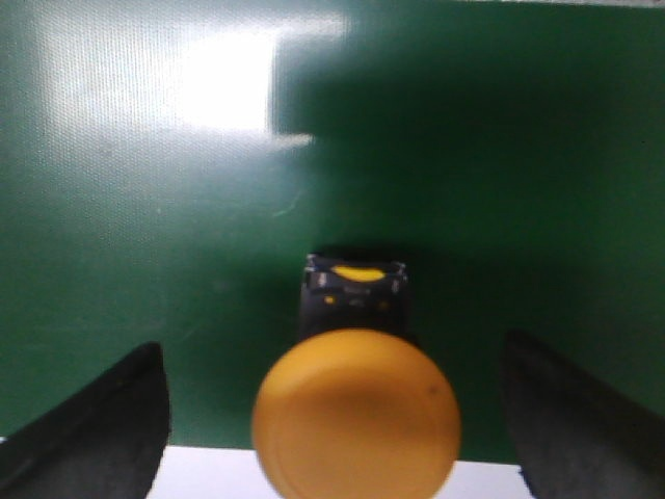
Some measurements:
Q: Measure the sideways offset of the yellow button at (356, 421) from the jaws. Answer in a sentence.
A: Lining my fingers up with the yellow button at (356, 421) takes a sideways move of 0.003 m to the right.
